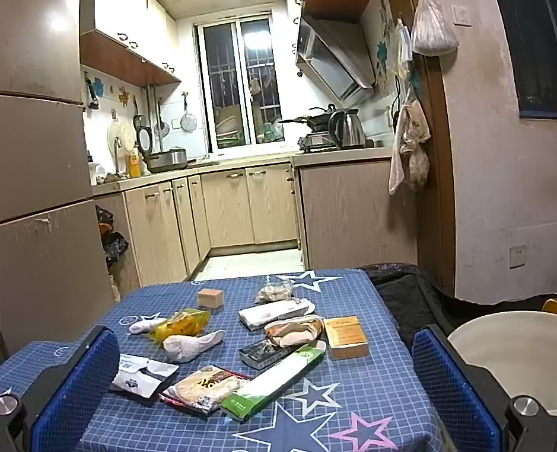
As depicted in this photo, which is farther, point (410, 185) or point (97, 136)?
point (97, 136)

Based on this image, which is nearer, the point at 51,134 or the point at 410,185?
the point at 51,134

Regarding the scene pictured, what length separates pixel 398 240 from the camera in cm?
159.1

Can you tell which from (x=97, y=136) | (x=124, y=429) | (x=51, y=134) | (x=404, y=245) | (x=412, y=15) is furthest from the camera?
(x=97, y=136)

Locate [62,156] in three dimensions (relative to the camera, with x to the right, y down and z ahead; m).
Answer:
(-0.682, -0.220, 0.999)

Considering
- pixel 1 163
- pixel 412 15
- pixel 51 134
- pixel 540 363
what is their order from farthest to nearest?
pixel 412 15
pixel 51 134
pixel 1 163
pixel 540 363

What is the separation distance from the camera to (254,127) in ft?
11.477

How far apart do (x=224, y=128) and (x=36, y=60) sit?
2.697 metres

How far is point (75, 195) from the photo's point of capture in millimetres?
1063

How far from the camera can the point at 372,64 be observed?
1.992 metres

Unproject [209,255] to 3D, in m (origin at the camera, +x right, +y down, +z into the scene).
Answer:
(-0.614, 0.264, 3.198)

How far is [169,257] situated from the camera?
2.106 meters

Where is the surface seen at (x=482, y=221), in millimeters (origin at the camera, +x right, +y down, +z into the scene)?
(803, -15, 1279)

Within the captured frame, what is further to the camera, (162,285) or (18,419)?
(162,285)

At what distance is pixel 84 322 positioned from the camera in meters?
1.035

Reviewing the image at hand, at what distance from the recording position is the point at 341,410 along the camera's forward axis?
38.6 cm

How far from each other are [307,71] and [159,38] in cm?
139.5

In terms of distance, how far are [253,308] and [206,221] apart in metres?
2.527

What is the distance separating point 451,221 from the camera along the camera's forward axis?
4.254 ft

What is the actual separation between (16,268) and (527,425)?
1002 mm

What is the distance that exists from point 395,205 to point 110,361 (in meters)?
1.565

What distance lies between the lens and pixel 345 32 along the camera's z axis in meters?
2.000

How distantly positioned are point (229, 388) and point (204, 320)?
218 millimetres
